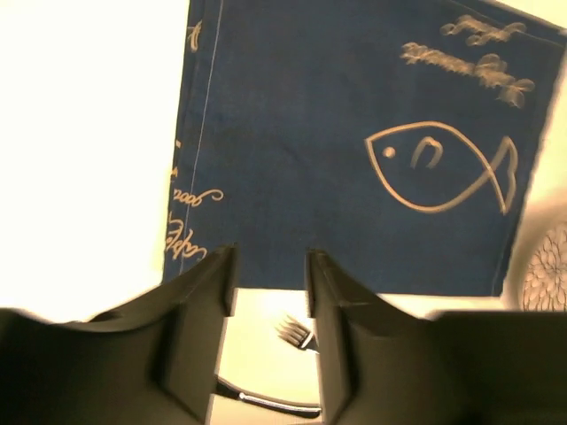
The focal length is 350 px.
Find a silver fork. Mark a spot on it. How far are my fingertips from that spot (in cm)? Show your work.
Where the fingertips would meet: at (269, 254), depth: about 14.9 cm
Silver fork: at (294, 332), depth: about 41.1 cm
Ahead = object depth - fingertip depth = 41.1 - 14.9 = 26.2 cm
Right of the fingertips: about 1.9 cm
Down from the fingertips: about 12.1 cm
Straight-line distance = sqrt(ahead^2 + right^2 + down^2) = sqrt(26.2^2 + 1.9^2 + 12.1^2) = 28.9 cm
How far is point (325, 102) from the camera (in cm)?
36.7
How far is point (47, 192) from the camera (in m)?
0.309
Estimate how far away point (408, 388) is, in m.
0.044
